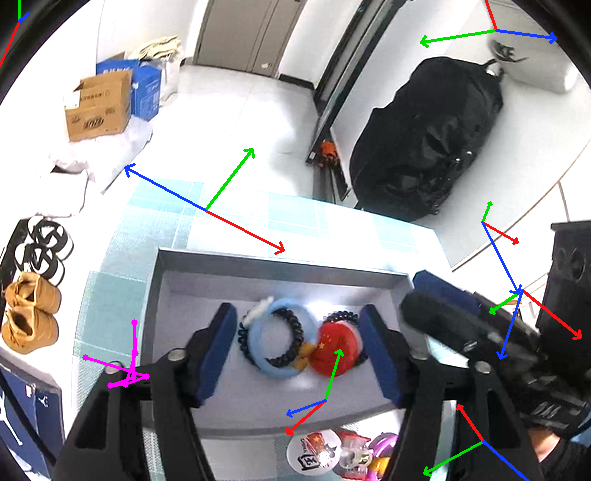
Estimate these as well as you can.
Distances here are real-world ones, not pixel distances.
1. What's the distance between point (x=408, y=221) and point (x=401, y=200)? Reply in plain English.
62 mm
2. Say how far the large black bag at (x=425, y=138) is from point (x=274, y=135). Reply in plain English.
It comes to 954 mm.
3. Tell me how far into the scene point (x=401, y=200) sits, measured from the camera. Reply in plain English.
That's 458 mm.
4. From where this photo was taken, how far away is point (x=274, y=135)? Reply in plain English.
It's roughly 1161 mm from the lens.
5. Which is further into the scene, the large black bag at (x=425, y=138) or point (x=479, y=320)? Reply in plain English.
The large black bag at (x=425, y=138) is farther.
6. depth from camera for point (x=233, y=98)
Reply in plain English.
1316 mm from the camera.
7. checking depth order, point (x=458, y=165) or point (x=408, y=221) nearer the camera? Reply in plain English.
Point (x=458, y=165), by the look of it.
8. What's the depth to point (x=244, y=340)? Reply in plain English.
Close to 152 mm.
